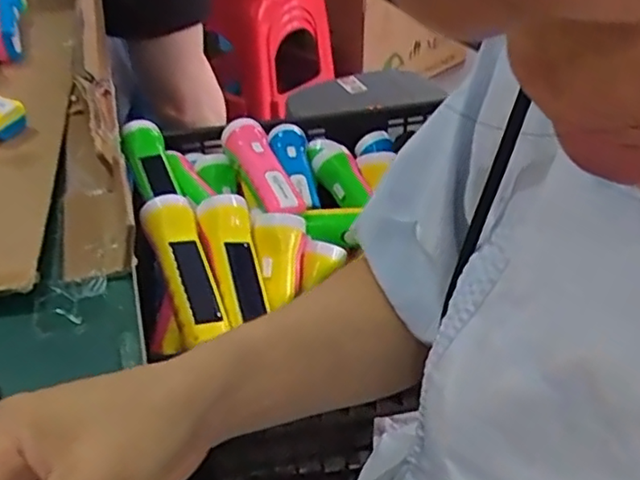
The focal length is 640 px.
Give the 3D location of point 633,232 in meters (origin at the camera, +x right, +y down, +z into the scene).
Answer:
(0.082, -0.002, 0.168)

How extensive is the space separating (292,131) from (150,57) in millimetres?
506

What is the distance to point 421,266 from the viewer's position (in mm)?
369

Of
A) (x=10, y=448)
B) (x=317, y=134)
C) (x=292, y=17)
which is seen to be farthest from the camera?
(x=292, y=17)

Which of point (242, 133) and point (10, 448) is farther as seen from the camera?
point (242, 133)

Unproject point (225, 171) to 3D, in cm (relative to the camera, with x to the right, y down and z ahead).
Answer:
(-11.4, -8.3, 77.4)

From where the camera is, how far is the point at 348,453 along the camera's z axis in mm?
713

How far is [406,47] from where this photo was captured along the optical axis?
2170 millimetres

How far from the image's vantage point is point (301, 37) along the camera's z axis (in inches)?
76.07

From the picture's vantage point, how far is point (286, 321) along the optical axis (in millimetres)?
342

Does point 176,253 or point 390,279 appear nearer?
point 390,279

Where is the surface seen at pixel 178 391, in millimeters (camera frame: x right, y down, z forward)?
(-60, 65, 273)

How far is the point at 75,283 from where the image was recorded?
49.1 centimetres

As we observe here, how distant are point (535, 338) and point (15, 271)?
66.6 cm

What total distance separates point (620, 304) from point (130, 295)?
15.60 inches

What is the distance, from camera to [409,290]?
1.209ft

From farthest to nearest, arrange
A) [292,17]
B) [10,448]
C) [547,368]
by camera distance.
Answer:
1. [292,17]
2. [10,448]
3. [547,368]

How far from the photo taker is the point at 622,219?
17.1cm

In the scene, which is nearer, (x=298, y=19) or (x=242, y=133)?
(x=242, y=133)

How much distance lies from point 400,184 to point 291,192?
1.019ft

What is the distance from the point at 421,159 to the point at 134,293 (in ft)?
0.816

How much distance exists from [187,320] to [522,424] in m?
0.402

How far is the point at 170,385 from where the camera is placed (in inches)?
10.81
